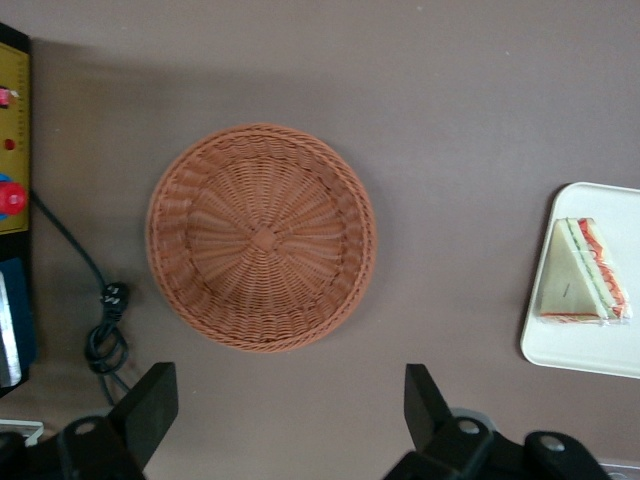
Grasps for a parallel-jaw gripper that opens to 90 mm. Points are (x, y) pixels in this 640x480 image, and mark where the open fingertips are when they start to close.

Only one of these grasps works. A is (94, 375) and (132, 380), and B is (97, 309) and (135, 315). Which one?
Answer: B

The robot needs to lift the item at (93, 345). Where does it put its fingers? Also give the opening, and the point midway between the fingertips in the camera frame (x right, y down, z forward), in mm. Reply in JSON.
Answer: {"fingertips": [[88, 323], [124, 329]], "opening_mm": 54, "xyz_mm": [-319, 120, 567]}

